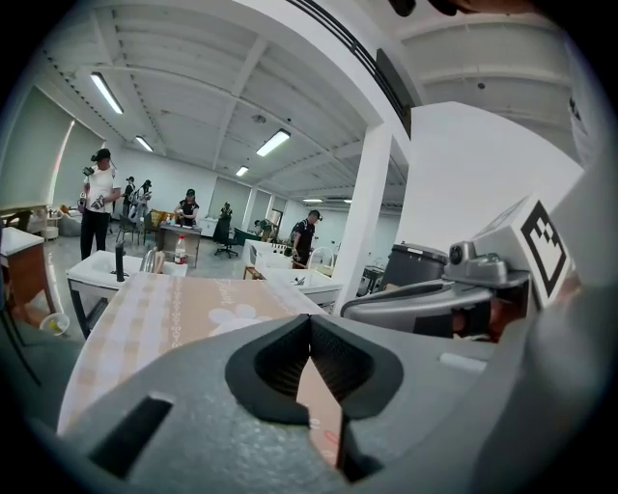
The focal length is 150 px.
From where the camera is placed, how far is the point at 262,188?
4770mm

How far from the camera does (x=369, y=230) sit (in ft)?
4.551

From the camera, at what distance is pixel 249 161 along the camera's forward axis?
385.7 cm

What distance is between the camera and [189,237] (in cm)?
244.7

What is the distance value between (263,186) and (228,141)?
2.032m

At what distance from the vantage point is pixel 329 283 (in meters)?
1.509

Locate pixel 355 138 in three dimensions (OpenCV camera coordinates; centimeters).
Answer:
(78.5, -175.9, 208.6)

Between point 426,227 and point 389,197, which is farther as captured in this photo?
point 389,197

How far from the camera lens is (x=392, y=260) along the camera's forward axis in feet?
4.144

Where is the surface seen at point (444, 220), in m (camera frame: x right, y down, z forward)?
(1.800, -0.292, 1.511)

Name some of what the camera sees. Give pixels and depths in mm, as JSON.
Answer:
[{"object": "table", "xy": [183, 309], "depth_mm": 288}]

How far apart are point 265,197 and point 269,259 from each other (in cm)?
394.3

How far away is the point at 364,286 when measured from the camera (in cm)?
320.1

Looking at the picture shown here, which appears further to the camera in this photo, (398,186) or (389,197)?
(389,197)

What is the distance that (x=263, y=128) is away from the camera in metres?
2.326

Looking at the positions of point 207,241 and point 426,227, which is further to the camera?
point 207,241

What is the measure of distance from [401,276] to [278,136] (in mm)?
2504

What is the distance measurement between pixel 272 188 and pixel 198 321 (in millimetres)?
5121
